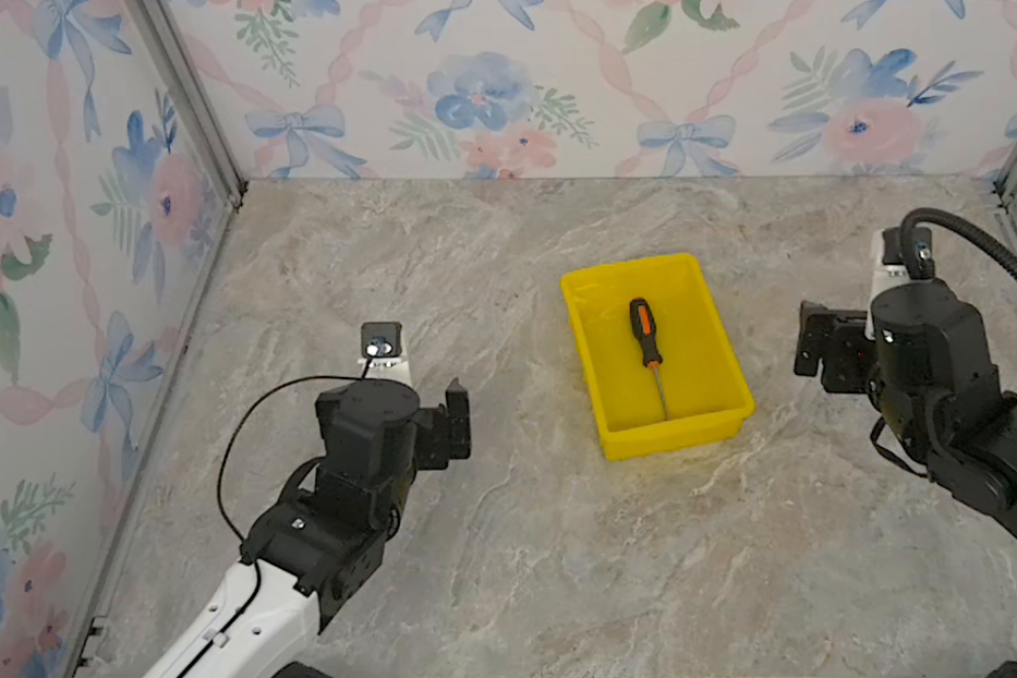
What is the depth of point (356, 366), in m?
1.031
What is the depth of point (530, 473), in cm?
94.1
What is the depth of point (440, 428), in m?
0.734
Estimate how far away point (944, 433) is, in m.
0.545
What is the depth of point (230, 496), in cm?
92.5
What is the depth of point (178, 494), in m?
0.927
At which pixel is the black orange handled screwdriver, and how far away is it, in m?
(642, 318), 1.038 m
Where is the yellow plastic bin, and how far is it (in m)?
(707, 396), 0.999 m
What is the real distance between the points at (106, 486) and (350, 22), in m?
0.635
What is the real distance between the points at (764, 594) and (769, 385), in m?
0.257
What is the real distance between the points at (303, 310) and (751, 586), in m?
0.656
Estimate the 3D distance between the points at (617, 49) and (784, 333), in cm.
43.6
